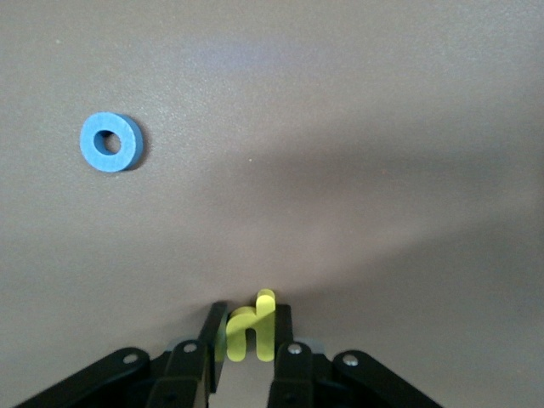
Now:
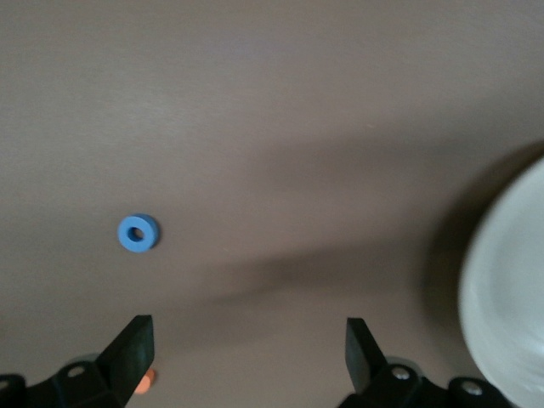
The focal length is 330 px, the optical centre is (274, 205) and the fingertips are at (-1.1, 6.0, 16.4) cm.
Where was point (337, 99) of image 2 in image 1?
out of view
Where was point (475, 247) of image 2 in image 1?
out of view
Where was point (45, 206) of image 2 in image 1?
out of view
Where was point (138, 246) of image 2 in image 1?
[109, 162]
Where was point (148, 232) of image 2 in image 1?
[128, 142]
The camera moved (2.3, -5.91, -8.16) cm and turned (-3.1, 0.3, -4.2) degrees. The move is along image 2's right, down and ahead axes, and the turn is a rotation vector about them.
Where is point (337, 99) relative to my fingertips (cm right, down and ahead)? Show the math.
Match in image 1: out of view, so can't triangulate
Depth ≈ 19.9 cm
Right of the camera = (x - centre x) × depth / focal length = (337 - 274) × 19.9 / 330 = 3.8 cm
Down from the camera = (y - centre y) × depth / focal length = (99 - 205) × 19.9 / 330 = -6.4 cm
Offset = (right, down, depth) - fingertips = (3.8, -6.4, 19.9) - (-1.1, 6.0, 16.4) = (4.9, -12.4, 3.5) cm
Between the fingers? no
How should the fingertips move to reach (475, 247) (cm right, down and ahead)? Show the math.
Match in image 1: out of view, so can't triangulate
Depth ≈ 18.9 cm
Right of the camera ≈ 11.7 cm
Down from the camera ≈ 2.5 cm
Offset = (right, down, depth) - fingertips = (11.7, 2.5, 18.9) - (-1.1, 6.0, 16.4) = (12.8, -3.5, 2.5) cm
Between the fingers? no
